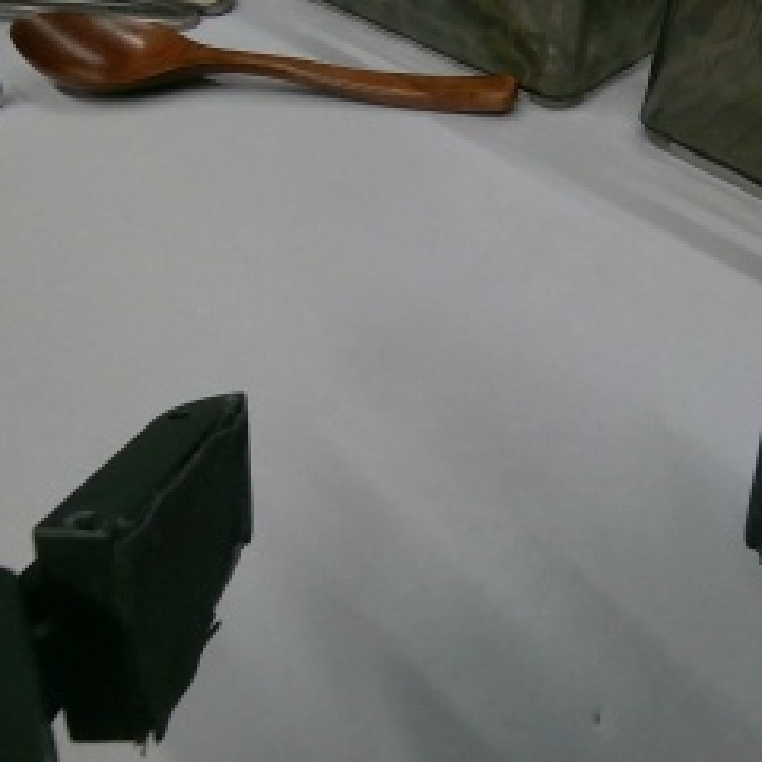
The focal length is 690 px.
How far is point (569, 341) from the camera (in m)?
0.16
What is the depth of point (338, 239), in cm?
19.0
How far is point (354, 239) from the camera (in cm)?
19.0
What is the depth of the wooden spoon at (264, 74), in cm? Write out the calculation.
Physical size ≈ 17.5 cm
Edges: (15, 43), (510, 105)
Size in the image = sqrt((510 - 15)^2 + (105 - 43)^2) = 499 px
Depth = focal length * physical size / size in the image = 690 * 17.5 / 499 = 24.2 cm
